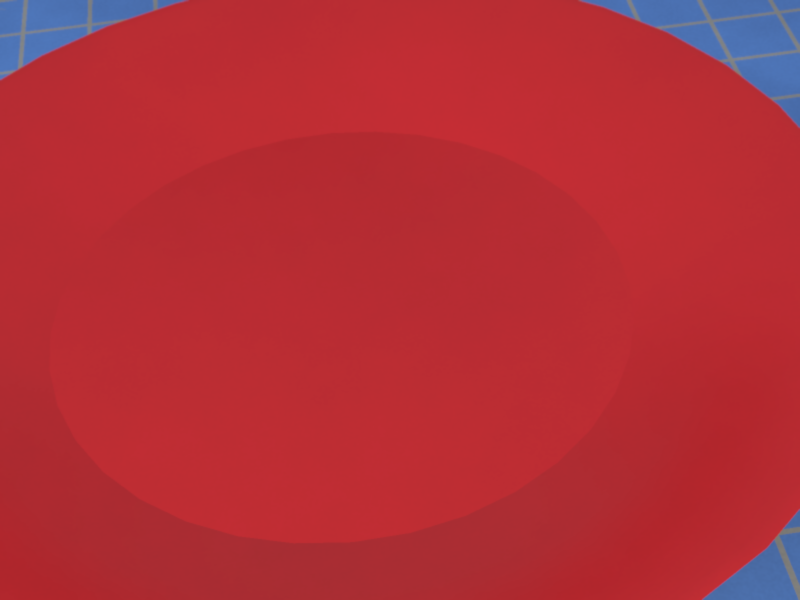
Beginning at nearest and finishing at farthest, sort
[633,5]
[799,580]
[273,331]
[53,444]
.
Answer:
[799,580] → [53,444] → [273,331] → [633,5]

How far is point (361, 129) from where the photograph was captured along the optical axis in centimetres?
37.9

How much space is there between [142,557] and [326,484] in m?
0.039

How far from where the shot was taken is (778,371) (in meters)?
0.295

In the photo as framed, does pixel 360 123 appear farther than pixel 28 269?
Yes

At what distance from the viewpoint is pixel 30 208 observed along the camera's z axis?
0.355 m

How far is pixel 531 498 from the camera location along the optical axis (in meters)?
0.288

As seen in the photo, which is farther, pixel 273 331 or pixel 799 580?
pixel 273 331

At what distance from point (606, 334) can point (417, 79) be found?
0.099 m

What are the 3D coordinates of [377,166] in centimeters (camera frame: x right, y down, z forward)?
(-0.6, -3.3, 36.8)

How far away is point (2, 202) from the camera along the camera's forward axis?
354 millimetres

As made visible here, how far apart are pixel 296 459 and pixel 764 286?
0.105 metres

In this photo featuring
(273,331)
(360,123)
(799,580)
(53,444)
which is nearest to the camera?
(799,580)

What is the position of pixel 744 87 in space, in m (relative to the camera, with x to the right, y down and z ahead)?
(0.082, -0.051, 0.355)

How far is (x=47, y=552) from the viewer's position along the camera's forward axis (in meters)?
0.277

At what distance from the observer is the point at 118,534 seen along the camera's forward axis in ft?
0.935

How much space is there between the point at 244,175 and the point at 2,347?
7.7 cm

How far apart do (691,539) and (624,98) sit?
0.138 meters

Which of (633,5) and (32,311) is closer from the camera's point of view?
(32,311)

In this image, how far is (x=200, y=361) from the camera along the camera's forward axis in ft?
1.059

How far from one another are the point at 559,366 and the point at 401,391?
3.4cm

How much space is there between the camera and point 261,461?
0.988 feet

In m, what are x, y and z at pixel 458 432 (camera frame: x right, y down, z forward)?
(0.012, 0.027, 0.304)
